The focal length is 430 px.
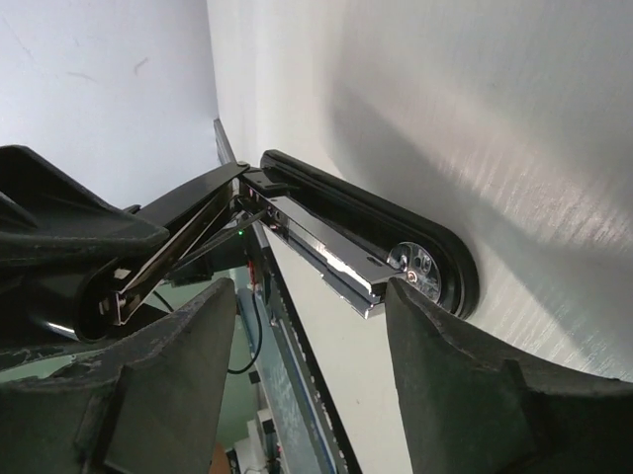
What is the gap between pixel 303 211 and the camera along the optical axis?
18.9 cm

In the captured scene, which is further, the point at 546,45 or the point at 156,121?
the point at 156,121

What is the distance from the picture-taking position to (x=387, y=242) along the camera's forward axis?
171 millimetres

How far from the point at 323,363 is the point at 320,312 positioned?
0.059 m

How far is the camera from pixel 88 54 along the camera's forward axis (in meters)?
0.676

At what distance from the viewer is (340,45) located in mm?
222

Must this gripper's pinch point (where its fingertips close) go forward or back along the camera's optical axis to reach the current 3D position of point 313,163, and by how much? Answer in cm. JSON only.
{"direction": "forward", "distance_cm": 15.9}

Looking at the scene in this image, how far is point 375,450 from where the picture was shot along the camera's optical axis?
11.99 inches

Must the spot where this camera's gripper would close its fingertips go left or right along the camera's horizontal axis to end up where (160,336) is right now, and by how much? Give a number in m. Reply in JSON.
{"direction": "left", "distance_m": 0.031}

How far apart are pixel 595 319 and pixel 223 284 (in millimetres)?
104

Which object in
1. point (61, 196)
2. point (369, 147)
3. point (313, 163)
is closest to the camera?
point (61, 196)

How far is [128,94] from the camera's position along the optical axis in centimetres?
73.9

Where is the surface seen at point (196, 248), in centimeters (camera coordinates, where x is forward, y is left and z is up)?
(19.8, 5.6, -0.5)

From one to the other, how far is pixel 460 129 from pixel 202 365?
11.2 cm

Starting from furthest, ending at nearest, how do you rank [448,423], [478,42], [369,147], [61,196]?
[369,147] > [61,196] > [478,42] > [448,423]

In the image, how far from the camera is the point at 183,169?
34.58 inches

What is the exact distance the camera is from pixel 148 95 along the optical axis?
2.471 feet

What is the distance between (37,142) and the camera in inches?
29.15

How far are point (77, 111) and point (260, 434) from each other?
2.804ft

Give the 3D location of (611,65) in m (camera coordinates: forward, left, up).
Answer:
(0.093, -0.065, 0.038)

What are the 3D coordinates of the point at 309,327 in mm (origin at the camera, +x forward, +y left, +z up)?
(424, 7, -90)

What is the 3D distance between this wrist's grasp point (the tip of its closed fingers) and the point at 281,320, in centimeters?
41.8

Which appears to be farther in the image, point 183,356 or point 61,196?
point 61,196

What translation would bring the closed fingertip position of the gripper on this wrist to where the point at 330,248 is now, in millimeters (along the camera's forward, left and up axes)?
(11, -8, 13)

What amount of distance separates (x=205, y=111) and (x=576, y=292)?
2.602 ft

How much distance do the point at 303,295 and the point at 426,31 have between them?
305 mm
